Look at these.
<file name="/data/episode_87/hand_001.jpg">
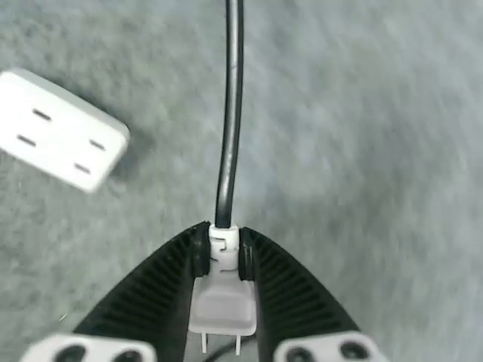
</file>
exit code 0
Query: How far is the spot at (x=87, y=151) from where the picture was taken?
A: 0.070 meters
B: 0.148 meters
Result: B
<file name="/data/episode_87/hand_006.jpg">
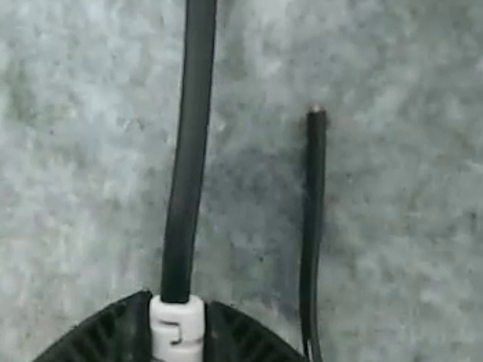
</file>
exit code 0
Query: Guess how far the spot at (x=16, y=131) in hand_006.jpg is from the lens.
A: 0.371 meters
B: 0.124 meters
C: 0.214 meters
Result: B
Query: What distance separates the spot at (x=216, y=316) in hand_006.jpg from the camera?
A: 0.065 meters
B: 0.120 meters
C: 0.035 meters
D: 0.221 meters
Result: B
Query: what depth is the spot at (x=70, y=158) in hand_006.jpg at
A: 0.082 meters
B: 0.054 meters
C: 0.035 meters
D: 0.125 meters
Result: D
